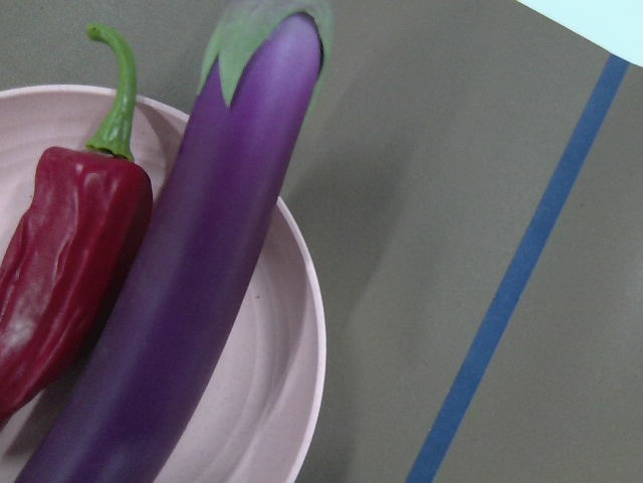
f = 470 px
**Question:** How far is pixel (445, 327) from where the picture was taken (inches)?
**Answer:** 8.0

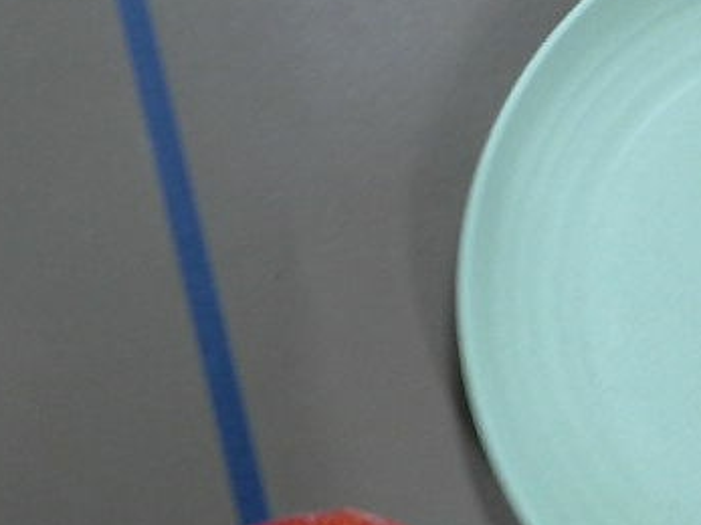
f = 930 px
**Question:** How far is pixel (384, 386) from where the picture was taken (inches)?
**Answer:** 11.8

